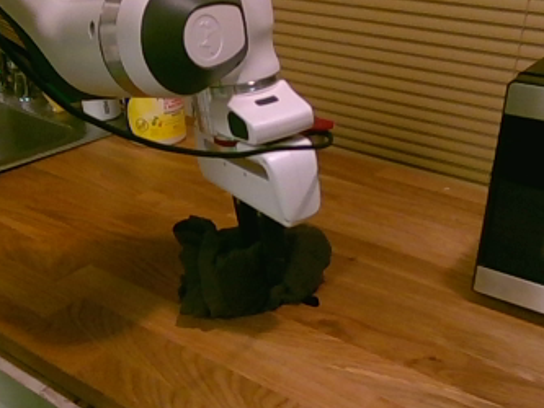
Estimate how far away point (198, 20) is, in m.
0.49
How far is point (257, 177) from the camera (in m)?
0.60
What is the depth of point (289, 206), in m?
0.57
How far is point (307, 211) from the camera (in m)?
0.58
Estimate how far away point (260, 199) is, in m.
0.61
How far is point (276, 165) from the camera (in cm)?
55.4
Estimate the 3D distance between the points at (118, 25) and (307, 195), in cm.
20.7
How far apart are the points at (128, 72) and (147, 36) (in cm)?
3.9
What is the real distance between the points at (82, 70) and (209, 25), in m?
0.12
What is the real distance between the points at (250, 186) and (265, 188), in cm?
3.3
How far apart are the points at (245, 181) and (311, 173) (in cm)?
8.5
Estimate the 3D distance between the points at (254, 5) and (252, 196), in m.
0.17
